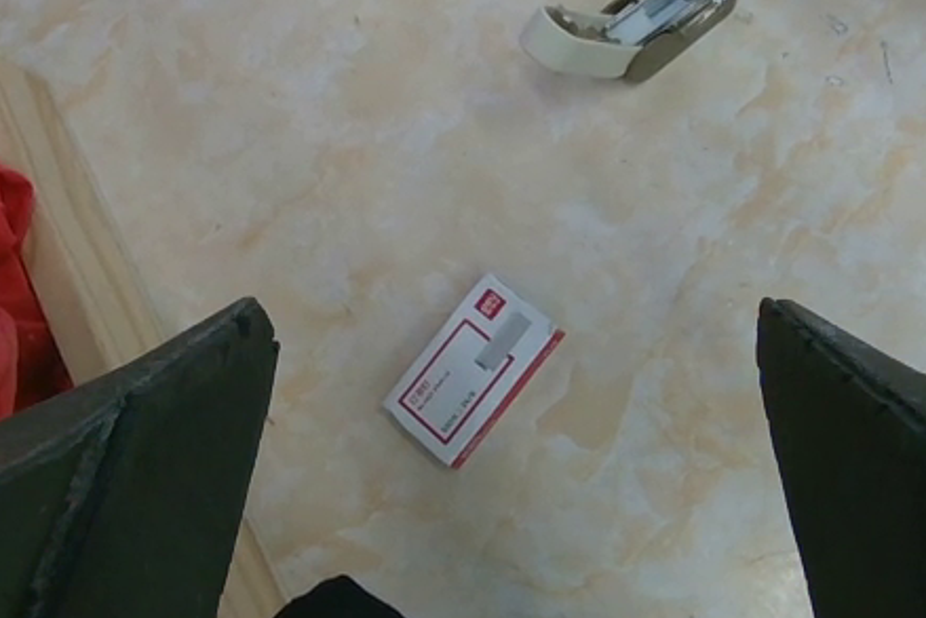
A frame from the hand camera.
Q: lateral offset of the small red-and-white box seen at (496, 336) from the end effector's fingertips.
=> 0.007 metres to the left
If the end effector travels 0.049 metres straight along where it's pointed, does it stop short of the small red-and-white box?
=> yes
